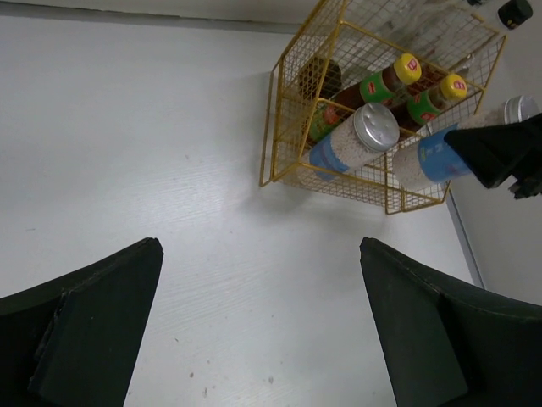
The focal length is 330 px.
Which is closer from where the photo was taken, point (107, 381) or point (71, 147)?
point (107, 381)

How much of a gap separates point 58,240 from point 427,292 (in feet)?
1.34

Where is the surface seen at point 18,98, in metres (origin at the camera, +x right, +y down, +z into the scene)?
(-0.306, -0.131, 0.393)

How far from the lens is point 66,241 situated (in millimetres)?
381

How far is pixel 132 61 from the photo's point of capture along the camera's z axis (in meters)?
0.47

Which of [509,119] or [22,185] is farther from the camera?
[22,185]

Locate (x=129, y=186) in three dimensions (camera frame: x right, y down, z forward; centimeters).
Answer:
(-18.4, -2.8, 42.5)

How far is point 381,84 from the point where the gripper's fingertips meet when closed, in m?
0.31

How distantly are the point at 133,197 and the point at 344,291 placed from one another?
0.34m

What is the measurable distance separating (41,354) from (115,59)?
480 mm

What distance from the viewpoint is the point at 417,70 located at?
36.4cm

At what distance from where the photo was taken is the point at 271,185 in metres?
0.51

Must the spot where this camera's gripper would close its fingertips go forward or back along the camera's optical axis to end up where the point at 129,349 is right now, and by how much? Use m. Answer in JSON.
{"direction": "back", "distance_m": 0.032}

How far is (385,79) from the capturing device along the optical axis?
0.38m

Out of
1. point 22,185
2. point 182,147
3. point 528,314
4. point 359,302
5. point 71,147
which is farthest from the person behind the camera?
point 359,302

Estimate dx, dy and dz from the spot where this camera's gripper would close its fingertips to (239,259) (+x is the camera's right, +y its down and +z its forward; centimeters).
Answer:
(-4.2, 5.5, 31.4)

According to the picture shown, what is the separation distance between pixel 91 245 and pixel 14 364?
0.36m

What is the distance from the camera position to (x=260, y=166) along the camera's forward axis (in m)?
0.51

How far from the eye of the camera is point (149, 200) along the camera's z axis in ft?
1.41

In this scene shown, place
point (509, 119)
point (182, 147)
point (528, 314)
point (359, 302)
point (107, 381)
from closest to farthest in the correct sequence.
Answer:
point (528, 314) → point (107, 381) → point (509, 119) → point (182, 147) → point (359, 302)

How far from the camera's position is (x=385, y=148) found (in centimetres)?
37.2

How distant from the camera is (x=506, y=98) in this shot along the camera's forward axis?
632 millimetres

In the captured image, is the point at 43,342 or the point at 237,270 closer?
the point at 43,342

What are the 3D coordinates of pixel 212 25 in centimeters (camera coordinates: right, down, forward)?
(-10.0, -29.8, 53.9)

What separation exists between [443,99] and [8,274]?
1.758 ft

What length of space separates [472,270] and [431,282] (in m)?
0.69

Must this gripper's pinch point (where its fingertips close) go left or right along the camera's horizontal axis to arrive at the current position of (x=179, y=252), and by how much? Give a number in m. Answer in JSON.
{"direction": "left", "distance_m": 0.117}
